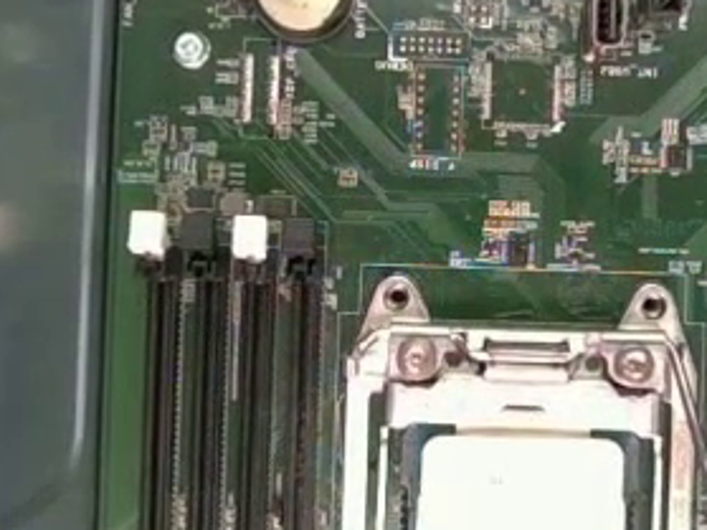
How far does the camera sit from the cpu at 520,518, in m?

It's about 0.21 m away.

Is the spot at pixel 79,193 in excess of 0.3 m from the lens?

no

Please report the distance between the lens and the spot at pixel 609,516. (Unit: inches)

About 8 in.

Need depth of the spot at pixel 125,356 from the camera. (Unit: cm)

Approximately 22 cm.

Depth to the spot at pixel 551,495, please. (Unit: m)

That's 0.21 m.

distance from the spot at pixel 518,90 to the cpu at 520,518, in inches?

Best guess: 4 in.

